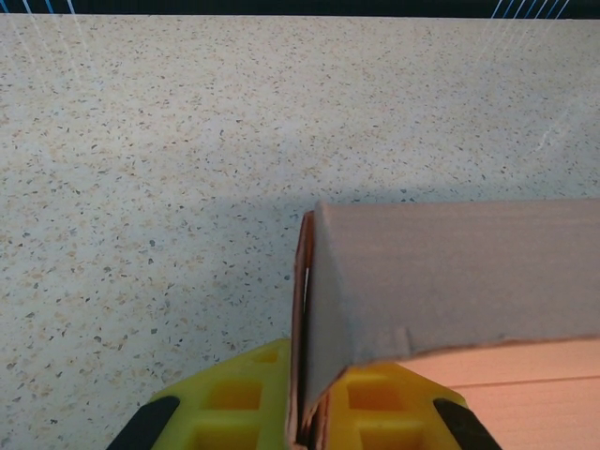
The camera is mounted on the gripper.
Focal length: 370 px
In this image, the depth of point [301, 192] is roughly 10 in.
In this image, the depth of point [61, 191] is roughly 9 in.
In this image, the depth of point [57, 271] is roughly 8 in.
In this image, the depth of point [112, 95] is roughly 11 in.
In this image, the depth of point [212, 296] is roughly 8 in.
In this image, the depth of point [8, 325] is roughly 7 in.
